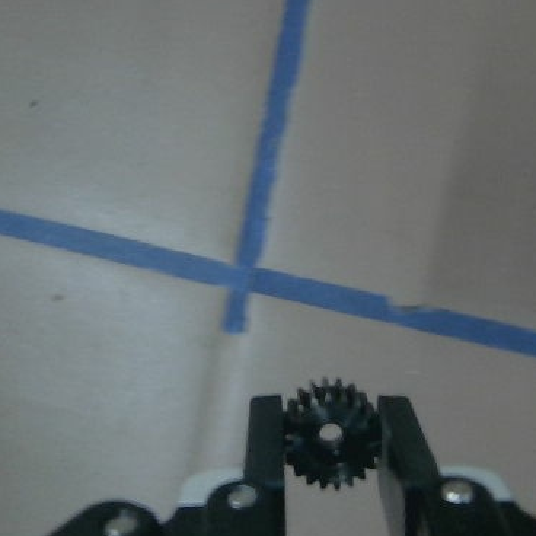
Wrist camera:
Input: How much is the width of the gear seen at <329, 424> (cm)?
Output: 1.9 cm
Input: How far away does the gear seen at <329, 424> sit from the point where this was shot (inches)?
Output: 5.6 in
